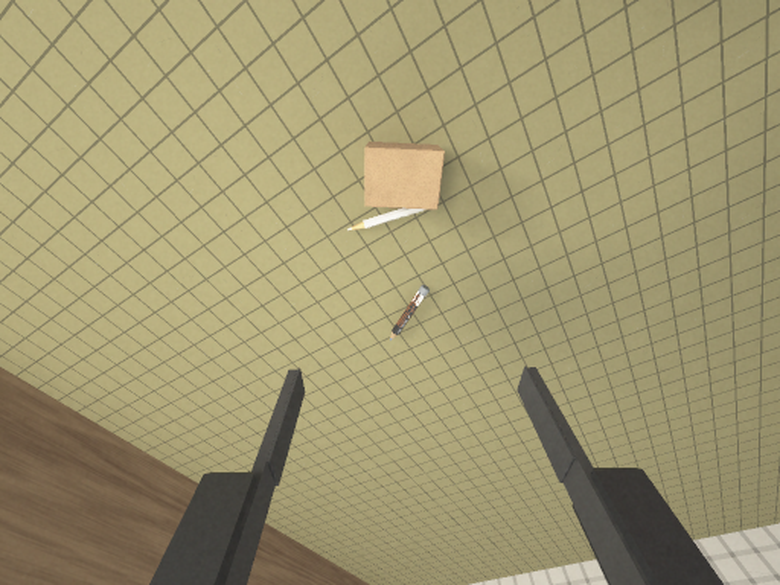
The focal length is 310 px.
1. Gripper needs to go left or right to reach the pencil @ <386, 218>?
Left.
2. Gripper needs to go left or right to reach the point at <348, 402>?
Left.
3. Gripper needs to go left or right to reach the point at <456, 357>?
Right.
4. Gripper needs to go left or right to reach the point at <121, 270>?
Left.
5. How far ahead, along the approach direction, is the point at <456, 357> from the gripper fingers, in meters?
0.212 meters.
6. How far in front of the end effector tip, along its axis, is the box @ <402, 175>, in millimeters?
167 millimeters.
